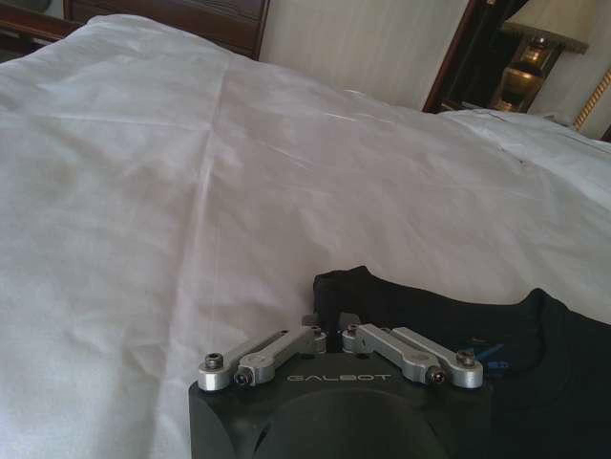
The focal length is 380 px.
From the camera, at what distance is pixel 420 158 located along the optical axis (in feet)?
2.15

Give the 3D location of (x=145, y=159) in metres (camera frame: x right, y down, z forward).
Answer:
(-0.154, -0.072, 0.357)

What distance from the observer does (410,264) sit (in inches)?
13.29

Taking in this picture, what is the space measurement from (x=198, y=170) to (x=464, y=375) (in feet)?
0.98

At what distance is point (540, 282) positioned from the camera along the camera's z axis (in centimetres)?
38.6

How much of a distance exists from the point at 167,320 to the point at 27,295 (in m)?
0.07

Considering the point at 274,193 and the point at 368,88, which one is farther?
the point at 368,88

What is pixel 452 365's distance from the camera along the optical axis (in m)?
0.13

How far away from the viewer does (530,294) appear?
0.33 metres

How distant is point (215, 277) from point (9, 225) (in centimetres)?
12.9

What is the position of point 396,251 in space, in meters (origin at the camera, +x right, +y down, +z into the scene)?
(0.082, 0.016, 0.348)

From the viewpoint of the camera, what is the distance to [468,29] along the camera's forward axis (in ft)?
9.78

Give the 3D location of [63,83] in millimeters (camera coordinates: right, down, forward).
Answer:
(-327, -202, 500)

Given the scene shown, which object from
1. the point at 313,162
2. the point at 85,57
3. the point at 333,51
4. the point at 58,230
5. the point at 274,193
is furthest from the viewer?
the point at 333,51

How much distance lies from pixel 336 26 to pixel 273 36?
1.641 feet

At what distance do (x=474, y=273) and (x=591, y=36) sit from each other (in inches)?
87.84

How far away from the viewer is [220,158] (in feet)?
1.30

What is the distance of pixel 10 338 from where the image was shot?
16.5cm

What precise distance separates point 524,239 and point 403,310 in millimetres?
289

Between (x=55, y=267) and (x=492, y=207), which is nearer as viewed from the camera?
(x=55, y=267)

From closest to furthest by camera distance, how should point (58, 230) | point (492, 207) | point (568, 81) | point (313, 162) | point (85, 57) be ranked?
point (58, 230) → point (313, 162) → point (492, 207) → point (85, 57) → point (568, 81)

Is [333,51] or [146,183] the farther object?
[333,51]

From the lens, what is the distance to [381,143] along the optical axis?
665 millimetres
